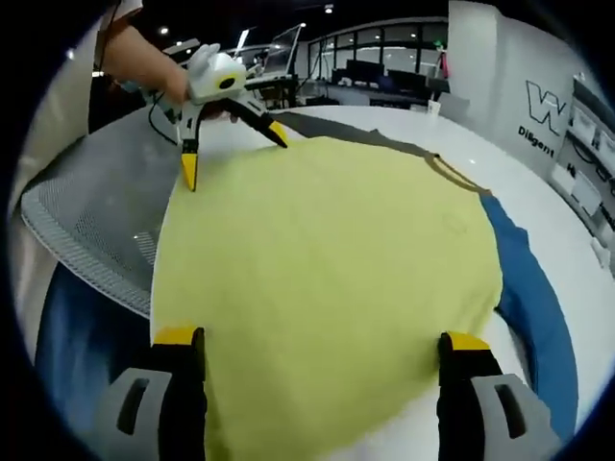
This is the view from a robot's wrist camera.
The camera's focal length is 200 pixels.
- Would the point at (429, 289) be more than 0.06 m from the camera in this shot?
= yep
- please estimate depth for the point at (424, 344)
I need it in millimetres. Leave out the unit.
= 107
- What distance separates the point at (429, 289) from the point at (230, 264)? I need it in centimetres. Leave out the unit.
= 15.6
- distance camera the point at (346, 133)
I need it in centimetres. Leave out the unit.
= 38.3
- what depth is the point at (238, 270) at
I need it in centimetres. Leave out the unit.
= 14.7
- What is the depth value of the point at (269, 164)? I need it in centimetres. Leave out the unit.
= 27.1
